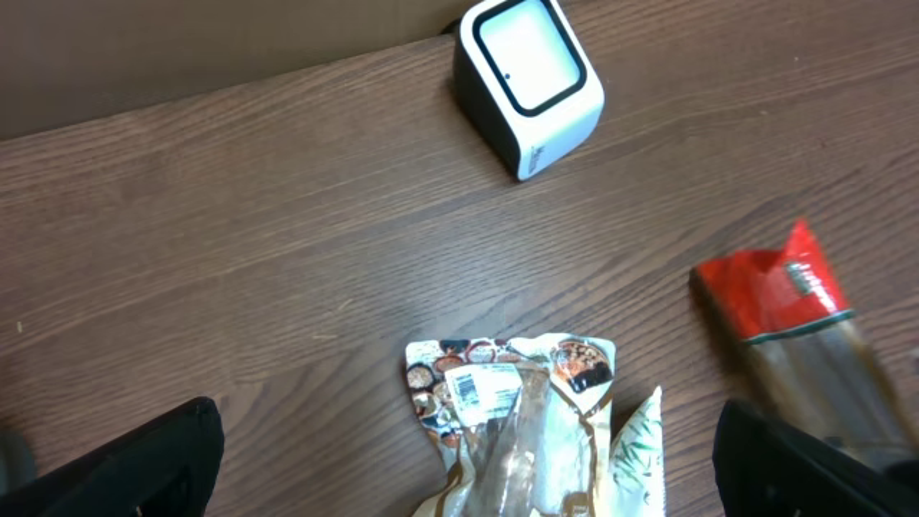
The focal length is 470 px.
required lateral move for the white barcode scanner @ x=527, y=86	Right
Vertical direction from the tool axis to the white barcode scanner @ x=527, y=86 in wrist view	Up
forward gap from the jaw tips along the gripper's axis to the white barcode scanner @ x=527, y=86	30.1 centimeters
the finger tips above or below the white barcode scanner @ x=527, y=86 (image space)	Below
